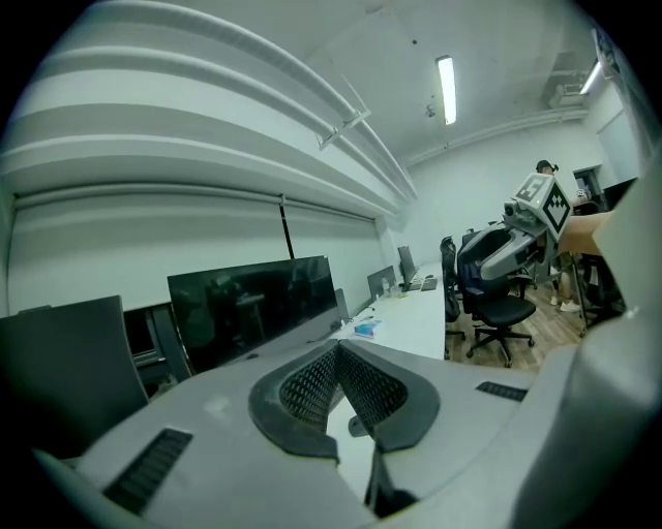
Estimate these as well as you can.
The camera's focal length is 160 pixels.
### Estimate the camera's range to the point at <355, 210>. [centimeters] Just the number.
187.4

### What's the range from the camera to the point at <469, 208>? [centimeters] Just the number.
223.9

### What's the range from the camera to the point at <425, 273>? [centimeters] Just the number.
203.1

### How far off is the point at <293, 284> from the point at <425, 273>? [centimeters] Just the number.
206.3

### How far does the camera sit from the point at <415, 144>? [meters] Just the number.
2.434

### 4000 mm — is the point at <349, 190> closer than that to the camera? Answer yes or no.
Yes.

